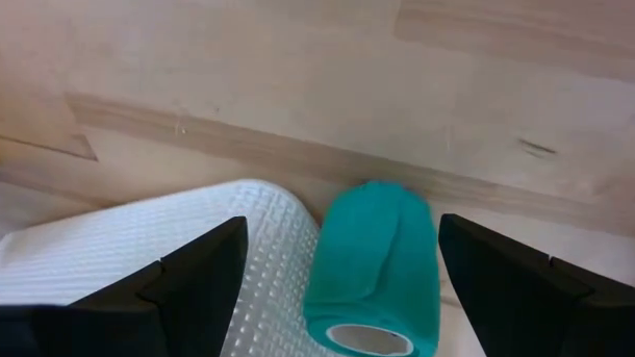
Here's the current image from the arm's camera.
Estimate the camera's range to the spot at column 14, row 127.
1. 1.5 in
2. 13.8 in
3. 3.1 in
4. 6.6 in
4. 6.6 in

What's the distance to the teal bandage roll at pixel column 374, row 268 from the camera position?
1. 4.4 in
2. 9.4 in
1. 4.4 in

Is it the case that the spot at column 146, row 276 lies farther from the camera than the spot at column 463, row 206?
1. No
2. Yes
1. No

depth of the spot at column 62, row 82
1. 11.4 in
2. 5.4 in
2. 5.4 in

